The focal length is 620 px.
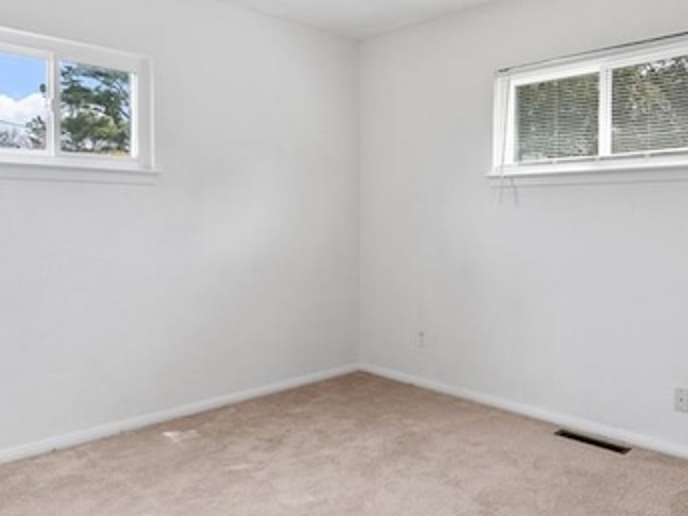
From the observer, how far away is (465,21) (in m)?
3.79

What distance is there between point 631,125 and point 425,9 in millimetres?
1544

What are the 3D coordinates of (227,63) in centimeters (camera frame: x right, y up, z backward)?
(-70, 121, -389)

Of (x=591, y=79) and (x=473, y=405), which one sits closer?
(x=591, y=79)

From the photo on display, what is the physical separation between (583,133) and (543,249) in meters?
0.69

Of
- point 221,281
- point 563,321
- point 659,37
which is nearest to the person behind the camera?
point 659,37

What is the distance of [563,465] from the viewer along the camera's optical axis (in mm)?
2821

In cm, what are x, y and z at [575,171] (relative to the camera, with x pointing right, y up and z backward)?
(127, 48, -321)

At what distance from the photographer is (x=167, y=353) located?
3.75 m

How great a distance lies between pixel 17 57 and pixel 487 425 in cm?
305

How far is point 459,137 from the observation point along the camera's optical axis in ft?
12.7

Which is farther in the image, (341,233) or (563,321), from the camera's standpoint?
(341,233)

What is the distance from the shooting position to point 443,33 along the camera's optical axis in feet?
12.9

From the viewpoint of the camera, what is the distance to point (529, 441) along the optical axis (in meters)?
3.13

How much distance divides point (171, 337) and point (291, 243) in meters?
0.98

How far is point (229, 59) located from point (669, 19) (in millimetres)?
2547

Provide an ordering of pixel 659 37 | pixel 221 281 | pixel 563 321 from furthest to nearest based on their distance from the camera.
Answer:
1. pixel 221 281
2. pixel 563 321
3. pixel 659 37

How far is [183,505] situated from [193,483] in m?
0.21

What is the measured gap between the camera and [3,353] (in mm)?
3227

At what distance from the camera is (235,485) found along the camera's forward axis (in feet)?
9.28

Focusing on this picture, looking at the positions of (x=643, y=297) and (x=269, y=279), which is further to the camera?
(x=269, y=279)

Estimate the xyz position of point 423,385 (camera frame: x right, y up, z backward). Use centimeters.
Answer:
(55, -85, -419)

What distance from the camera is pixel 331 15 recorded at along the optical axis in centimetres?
399
